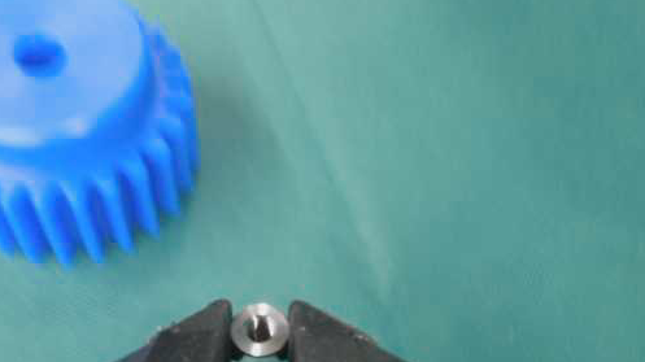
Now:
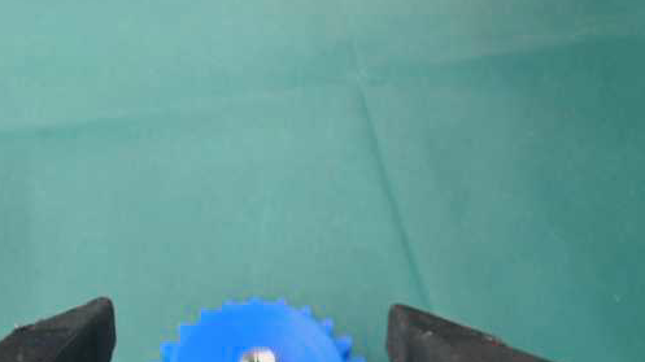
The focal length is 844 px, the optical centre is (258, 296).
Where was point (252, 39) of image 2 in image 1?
out of view
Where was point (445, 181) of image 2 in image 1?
out of view
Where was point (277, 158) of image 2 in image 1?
out of view
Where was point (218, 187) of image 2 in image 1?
out of view
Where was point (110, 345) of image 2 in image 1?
on the gripper
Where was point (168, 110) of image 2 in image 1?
out of view
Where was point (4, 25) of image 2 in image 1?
out of view
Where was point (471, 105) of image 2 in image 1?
out of view
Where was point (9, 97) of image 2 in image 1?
out of view
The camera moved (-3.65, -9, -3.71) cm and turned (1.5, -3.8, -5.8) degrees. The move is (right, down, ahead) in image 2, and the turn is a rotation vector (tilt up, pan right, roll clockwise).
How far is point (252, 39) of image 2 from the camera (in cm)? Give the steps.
In image 1: out of view, so can't triangulate
Estimated depth ≈ 41.5 cm
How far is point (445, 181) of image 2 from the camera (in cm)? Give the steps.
In image 1: out of view, so can't triangulate
Estimated depth ≈ 36.8 cm
